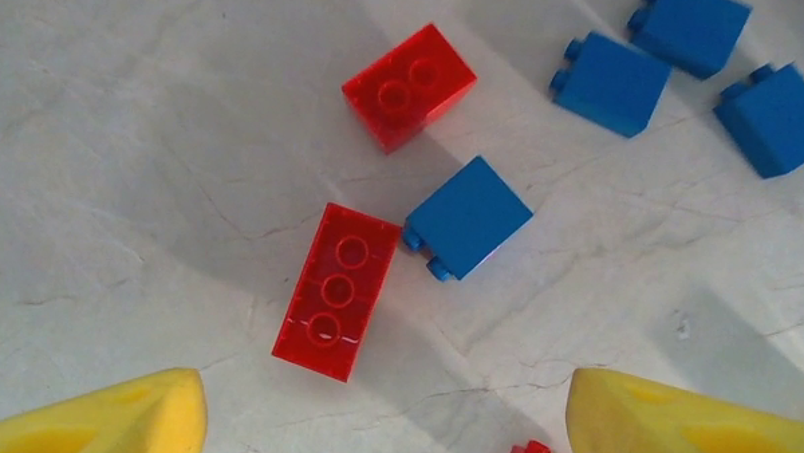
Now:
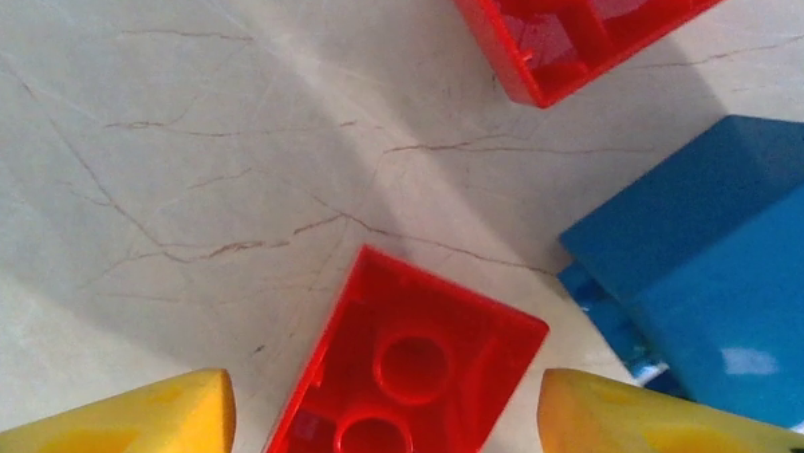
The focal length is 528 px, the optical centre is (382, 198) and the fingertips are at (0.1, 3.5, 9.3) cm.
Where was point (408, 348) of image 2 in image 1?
[349, 246]
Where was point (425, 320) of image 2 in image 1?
[354, 231]
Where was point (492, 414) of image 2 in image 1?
[383, 268]
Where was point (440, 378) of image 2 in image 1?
[362, 257]
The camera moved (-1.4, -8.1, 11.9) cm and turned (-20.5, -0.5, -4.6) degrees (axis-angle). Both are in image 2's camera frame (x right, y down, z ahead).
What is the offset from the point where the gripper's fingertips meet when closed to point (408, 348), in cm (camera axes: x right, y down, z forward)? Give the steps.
Match in image 1: (349, 246)
Lens distortion: small
With the camera's turn undone = (349, 246) rotated by (20.5, 0.5, 4.6) degrees = (357, 51)
Parallax in y = 51 - 348 = -297 px
Pixels from centre = 51 - 198 = -147 px
Depth = (focal length * move down - pixels from centre * move ahead) / parallax = (528 * (-8.1) - (-147) * 11.9) / (-297) = (-4276.8 - (-1749.3)) / (-297) = -2527.5 / (-297) = 8.5 cm
Right of the camera = (x - centre x) * depth / focal length = (408 - 382) * 8.5 / 528 = 0.4 cm
Down from the camera = (y - centre y) * depth / focal length = (348 - 198) * 8.5 / 528 = 2.4 cm
From the fingertips = (right, down, depth) - fingertips = (0.4, 2.4, 8.5) - (0.1, 3.5, 9.3) = (0.3, -1.1, -0.8) cm
Would the fingertips close on that exact spot? maybe
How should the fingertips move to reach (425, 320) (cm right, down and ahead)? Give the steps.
Match in image 1: (354, 231)
Lens distortion: small
With the camera's turn undone = (354, 231) rotated by (20.5, 0.5, 4.6) degrees = (363, 35)
Parallax in y = 35 - 320 = -285 px
Pixels from centre = 35 - 198 = -163 px
Depth = (focal length * move down - pixels from centre * move ahead) / parallax = (528 * (-8.1) - (-163) * 11.9) / (-285) = (-4276.8 - (-1939.7)) / (-285) = -2337.1 / (-285) = 8.2 cm
Right of the camera = (x - centre x) * depth / focal length = (425 - 382) * 8.2 / 528 = 0.7 cm
Down from the camera = (y - centre y) * depth / focal length = (320 - 198) * 8.2 / 528 = 1.9 cm
From the fingertips = (right, down, depth) - fingertips = (0.7, 1.9, 8.2) - (0.1, 3.5, 9.3) = (0.6, -1.6, -1.1) cm
Would the fingertips close on that exact spot? no
